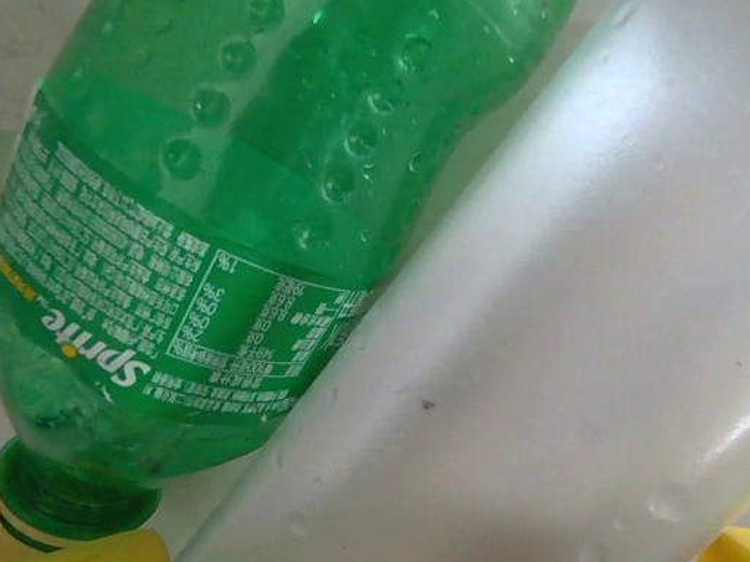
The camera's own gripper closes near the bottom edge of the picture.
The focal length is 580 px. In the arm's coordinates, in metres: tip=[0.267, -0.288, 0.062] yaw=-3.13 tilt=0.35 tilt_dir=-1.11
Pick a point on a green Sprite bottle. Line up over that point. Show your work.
Green Sprite bottle: pixel (247, 186)
Where the gripper would land: (432, 560)
Error right in the picture ≈ -0.022 m
Error up in the picture ≈ 0.058 m
Picture right, in the arm's axes = (cos(yaw), sin(yaw)) = (cos(-3.13), sin(-3.13)) = (-1.000, -0.012)
Picture up, in the arm's axes = (-sin(yaw), cos(yaw)) = (0.012, -1.000)
Move = error right * picture right + error up * picture up = -0.022 * (-1.000, -0.012) + 0.058 * (0.012, -1.000) = (0.023, -0.058) m
New position = tip + move = (0.267, -0.288) + (0.023, -0.058) = (0.290, -0.346) m
Distance to move = sqrt(0.023^2 + (-0.058)^2) = 0.062 m
Lined up before the move (within 0.02 m)? 0.062 >= 0.02, so no
